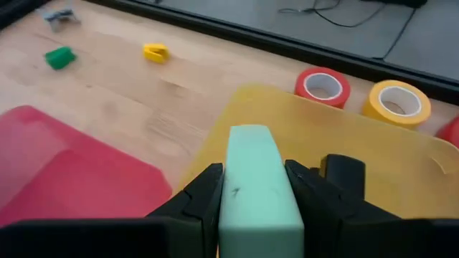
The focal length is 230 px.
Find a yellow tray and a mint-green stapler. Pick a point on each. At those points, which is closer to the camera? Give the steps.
Yellow tray: at (287, 132), depth ≈ 23.9 cm
Mint-green stapler: at (249, 155), depth ≈ 11.1 cm
Depths: 11.1 < 23.9
Closer: mint-green stapler
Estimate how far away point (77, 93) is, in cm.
32.0
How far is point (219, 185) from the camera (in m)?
0.084
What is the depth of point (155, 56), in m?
0.336
